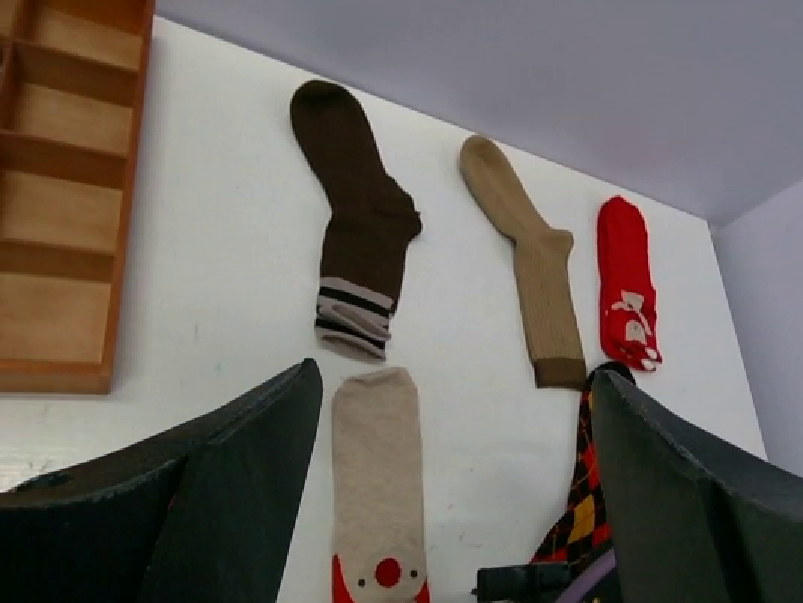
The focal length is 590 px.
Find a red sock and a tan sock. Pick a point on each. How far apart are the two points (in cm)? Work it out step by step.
Red sock: pixel (629, 340), depth ~ 72.4 cm
Tan sock: pixel (543, 247), depth ~ 70.7 cm
Difference across the image ~ 15.6 cm
Depth difference = 72.4 - 70.7 = 1.7 cm
Total distance = sqrt(difference across the image**2 + depth difference**2) = sqrt(15.6**2 + 1.7**2) = 15.7 cm
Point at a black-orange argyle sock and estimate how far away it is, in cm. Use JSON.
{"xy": [579, 533], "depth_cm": 57.6}
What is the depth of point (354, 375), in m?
0.529
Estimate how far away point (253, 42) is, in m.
0.599
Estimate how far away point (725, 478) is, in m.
0.080
